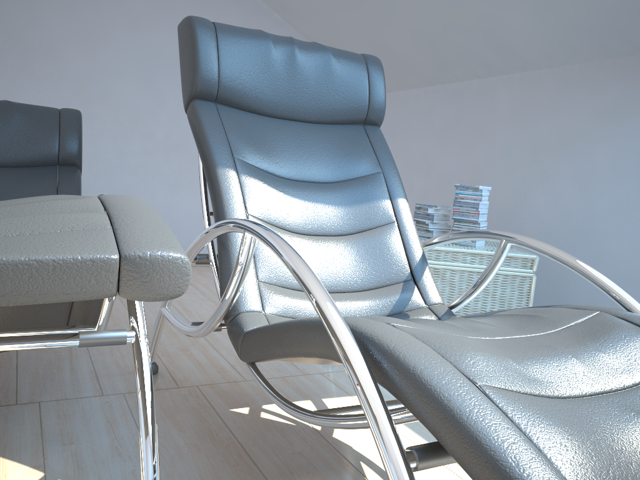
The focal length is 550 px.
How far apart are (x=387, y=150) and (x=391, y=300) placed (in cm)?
60

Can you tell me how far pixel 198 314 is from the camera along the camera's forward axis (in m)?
2.92

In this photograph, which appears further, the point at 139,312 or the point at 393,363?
the point at 139,312

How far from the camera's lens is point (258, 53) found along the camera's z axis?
5.95ft

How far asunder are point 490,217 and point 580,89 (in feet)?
3.01

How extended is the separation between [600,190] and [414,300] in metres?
1.74

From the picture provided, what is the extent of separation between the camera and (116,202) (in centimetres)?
80

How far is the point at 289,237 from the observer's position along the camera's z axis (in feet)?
5.30

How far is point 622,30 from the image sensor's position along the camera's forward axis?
8.60 ft

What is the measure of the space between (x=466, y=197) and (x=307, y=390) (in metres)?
1.23

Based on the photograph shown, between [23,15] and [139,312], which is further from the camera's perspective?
[23,15]

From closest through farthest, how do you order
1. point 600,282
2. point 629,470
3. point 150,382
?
point 629,470 < point 150,382 < point 600,282

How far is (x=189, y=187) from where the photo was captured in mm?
4173

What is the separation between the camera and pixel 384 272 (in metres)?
1.69

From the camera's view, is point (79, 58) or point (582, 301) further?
point (79, 58)

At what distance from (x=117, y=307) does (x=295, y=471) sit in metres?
1.76

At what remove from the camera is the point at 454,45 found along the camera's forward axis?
3.45m

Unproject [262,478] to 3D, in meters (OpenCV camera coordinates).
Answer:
(-0.15, 0.61, 1.41)

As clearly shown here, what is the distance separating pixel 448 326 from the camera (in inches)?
43.1

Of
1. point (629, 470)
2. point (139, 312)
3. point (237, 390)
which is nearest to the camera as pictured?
point (629, 470)

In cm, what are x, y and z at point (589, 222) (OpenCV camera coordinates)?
(142, -9, 292)

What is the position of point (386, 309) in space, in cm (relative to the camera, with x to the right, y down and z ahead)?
(19, 20, 162)

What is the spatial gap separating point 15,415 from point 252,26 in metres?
3.38
